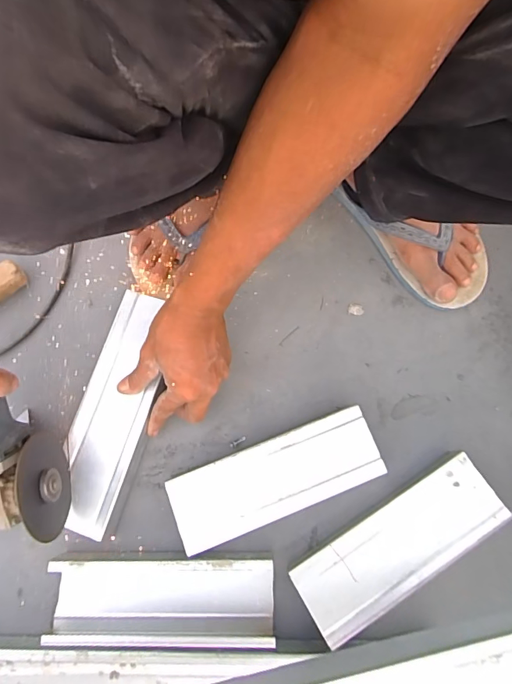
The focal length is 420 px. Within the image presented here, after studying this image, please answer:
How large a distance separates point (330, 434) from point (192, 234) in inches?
10.61

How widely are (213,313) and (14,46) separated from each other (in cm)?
28.3

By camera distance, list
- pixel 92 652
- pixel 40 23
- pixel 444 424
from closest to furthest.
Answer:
pixel 40 23 < pixel 92 652 < pixel 444 424

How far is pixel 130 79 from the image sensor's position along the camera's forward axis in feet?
0.564

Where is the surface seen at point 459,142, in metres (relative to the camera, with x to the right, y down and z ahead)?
(0.138, -0.134, 0.285)

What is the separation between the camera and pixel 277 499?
0.433 m

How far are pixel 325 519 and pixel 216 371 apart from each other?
0.197 m

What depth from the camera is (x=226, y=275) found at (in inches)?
13.96

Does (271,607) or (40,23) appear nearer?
(40,23)

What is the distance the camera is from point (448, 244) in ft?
1.591

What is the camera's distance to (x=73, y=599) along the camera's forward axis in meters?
0.433

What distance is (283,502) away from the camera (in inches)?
17.04

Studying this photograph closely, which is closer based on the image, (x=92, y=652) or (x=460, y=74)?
(x=460, y=74)

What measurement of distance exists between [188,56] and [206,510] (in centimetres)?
37.8

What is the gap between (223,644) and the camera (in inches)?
15.98

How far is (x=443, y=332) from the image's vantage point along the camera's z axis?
506mm

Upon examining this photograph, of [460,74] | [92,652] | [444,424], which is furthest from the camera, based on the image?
[444,424]

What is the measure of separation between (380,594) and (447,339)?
286mm

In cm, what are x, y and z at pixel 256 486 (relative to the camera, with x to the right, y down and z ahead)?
(0.0, 14.7, 43.2)

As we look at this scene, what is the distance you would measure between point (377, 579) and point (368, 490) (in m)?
0.083

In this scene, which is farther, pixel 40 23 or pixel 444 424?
pixel 444 424

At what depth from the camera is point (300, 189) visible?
0.944 ft

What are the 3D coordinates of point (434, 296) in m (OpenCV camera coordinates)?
(0.206, -0.052, 0.486)
